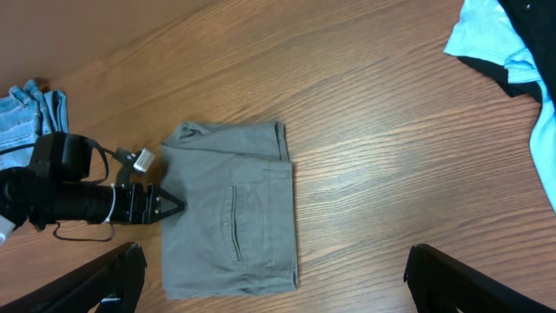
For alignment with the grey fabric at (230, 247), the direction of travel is left.
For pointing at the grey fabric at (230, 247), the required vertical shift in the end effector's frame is down.
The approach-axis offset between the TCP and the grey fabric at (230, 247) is 30.3 cm.
